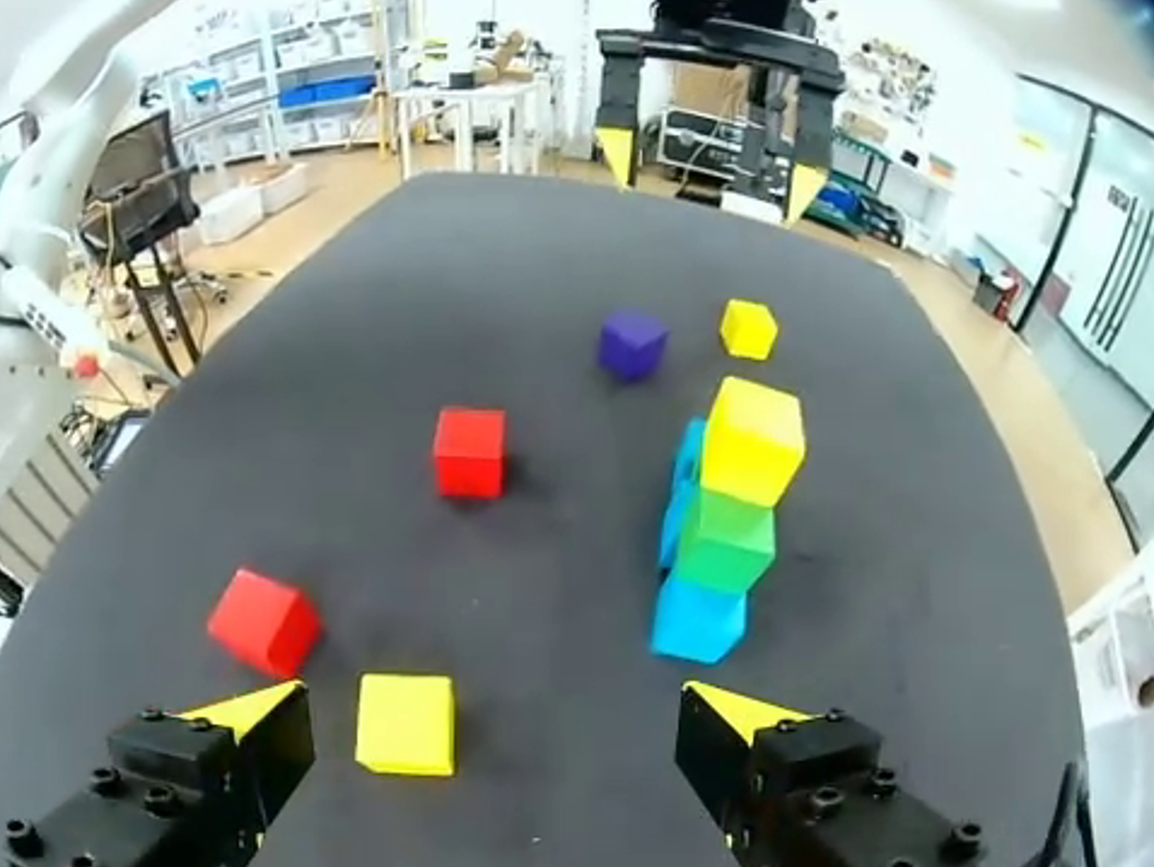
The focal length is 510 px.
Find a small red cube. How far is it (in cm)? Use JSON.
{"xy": [467, 445], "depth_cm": 22.9}
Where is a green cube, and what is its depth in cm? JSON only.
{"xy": [725, 554], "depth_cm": 16.7}
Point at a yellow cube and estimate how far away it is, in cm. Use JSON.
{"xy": [404, 711], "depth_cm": 15.4}
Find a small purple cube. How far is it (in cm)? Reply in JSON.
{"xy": [633, 336], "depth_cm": 28.7}
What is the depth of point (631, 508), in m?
0.25
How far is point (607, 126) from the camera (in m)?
0.21
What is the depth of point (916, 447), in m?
0.29
